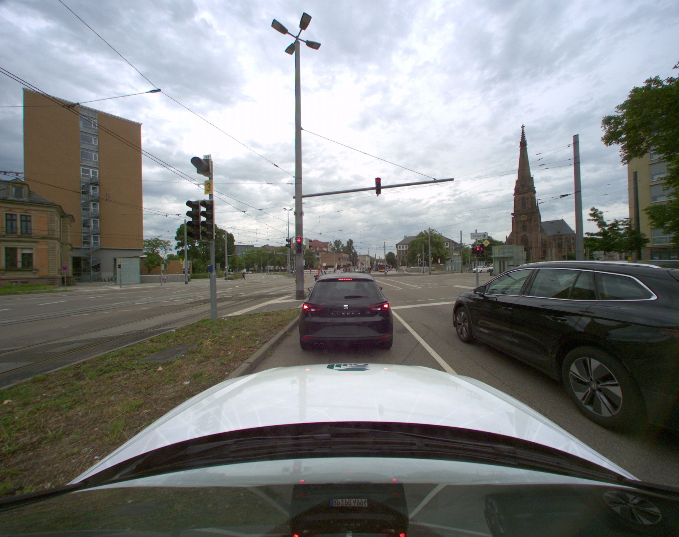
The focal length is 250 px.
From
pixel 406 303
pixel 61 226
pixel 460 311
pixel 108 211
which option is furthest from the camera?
pixel 108 211

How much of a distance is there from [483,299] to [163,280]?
5275 cm

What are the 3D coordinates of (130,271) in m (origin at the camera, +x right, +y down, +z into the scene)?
(-34.49, 0.69, 41.04)

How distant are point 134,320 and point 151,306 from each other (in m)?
4.50

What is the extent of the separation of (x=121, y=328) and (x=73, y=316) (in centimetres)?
522

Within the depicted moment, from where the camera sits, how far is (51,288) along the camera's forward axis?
102ft

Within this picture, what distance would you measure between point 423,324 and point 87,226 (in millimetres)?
75292

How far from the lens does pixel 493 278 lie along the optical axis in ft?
14.7

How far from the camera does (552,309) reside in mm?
3048

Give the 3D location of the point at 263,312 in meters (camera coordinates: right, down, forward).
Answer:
(-2.70, 1.48, 8.49)

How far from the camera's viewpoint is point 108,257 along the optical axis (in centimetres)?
5796

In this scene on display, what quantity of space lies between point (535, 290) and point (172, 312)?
463 inches

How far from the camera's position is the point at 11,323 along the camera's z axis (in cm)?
910

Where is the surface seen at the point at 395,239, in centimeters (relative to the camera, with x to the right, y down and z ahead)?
(736, -384, 3624)

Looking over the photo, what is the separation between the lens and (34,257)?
106ft

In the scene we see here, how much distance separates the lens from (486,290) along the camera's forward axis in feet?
15.1

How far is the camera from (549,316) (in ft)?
10.1

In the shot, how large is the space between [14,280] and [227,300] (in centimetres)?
3803

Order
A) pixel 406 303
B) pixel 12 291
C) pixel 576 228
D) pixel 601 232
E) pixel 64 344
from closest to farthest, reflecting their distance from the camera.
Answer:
pixel 64 344 < pixel 406 303 < pixel 576 228 < pixel 601 232 < pixel 12 291

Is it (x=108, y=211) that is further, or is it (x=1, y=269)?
(x=108, y=211)

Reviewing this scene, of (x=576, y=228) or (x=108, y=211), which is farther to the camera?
(x=108, y=211)

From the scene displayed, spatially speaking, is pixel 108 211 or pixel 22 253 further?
pixel 108 211

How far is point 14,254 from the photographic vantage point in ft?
103
